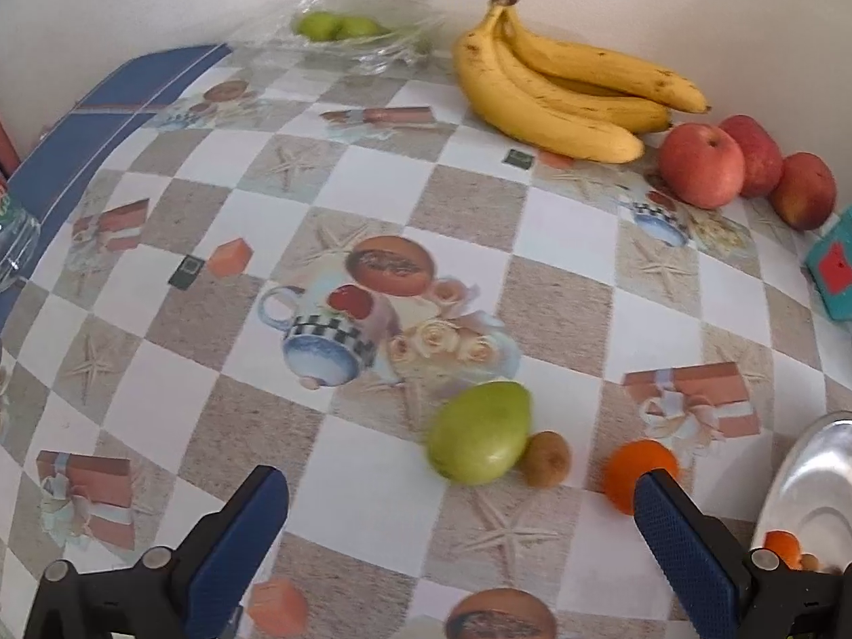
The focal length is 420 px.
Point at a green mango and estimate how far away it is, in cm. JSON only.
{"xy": [477, 437], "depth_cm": 16.5}
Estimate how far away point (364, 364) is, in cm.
21.1
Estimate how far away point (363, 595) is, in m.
0.16
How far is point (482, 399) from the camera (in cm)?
17.5
